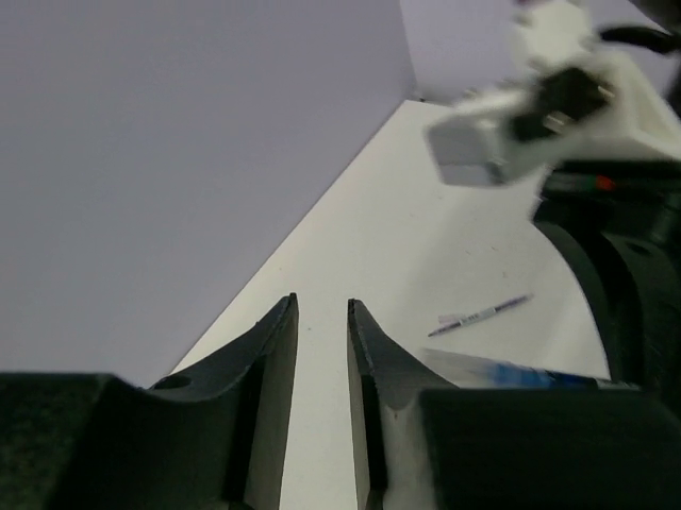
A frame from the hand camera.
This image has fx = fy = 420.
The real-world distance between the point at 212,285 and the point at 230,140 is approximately 227 millimeters.
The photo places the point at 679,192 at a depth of 132 millimeters.
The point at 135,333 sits 588 millimeters from the camera.
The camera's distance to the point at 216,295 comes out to 676 millimeters.
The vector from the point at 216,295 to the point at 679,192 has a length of 631 millimeters.
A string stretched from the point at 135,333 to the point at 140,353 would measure 38 millimeters.
